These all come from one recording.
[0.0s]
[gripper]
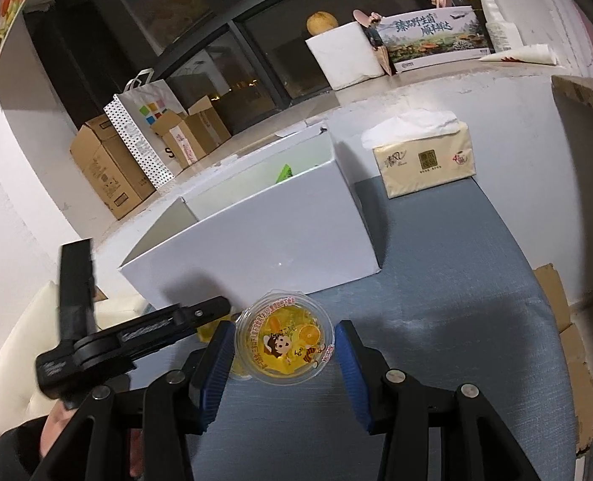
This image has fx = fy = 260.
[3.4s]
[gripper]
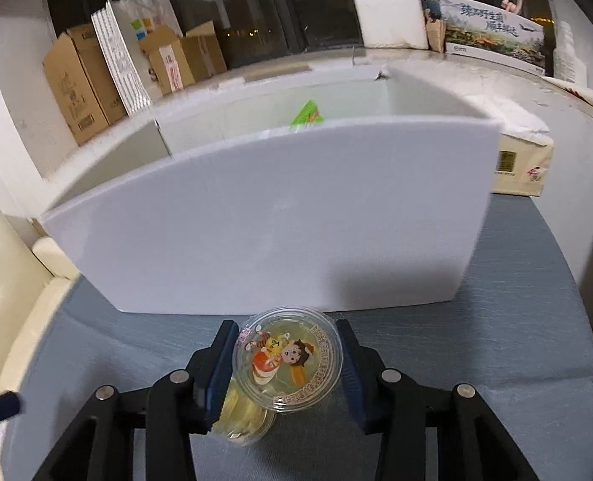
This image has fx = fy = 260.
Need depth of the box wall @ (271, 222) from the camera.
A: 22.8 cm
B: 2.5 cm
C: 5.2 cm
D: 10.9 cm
D

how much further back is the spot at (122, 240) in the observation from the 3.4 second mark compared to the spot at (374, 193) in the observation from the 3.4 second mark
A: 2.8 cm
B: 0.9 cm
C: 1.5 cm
A

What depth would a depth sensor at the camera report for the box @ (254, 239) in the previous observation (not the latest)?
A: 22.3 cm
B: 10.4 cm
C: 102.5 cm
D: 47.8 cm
A

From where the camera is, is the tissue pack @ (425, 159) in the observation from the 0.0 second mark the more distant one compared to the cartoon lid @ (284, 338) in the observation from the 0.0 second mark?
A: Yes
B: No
A

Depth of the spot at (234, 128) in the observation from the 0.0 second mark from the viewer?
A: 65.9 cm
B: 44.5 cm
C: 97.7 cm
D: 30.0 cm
C

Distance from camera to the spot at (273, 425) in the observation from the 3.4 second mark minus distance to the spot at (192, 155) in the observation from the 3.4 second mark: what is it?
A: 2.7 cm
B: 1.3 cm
A

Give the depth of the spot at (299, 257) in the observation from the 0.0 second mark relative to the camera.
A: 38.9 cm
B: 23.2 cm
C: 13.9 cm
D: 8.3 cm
B

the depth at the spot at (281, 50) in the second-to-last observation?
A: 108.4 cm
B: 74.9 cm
B

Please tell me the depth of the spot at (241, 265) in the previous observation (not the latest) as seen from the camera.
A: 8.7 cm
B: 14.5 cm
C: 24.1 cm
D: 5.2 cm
C

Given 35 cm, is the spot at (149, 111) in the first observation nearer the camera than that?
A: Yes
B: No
B

